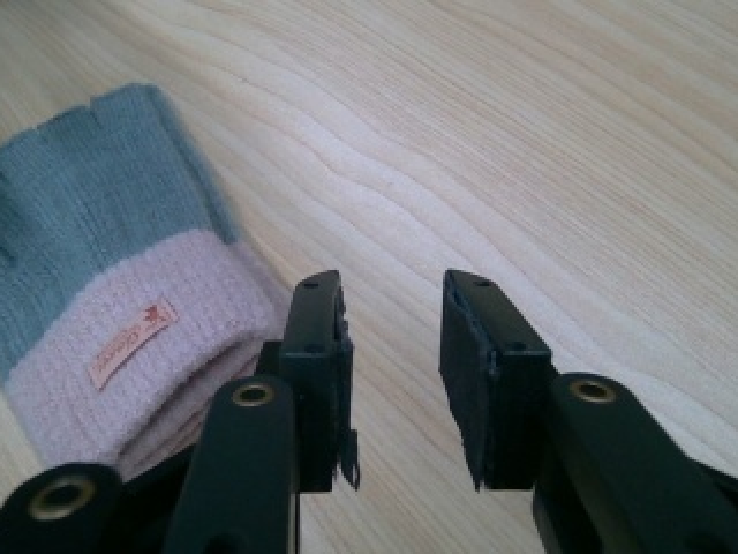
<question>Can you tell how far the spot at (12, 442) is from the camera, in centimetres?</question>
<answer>approximately 17.4 cm</answer>
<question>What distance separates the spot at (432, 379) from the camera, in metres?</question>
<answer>approximately 0.181 m</answer>
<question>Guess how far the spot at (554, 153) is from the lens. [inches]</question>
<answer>approximately 8.5 in</answer>
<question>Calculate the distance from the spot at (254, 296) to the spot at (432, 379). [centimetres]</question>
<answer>approximately 7.0 cm</answer>
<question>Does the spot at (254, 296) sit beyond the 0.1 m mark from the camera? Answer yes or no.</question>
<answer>yes</answer>
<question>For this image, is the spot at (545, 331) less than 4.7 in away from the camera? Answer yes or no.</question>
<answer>no</answer>
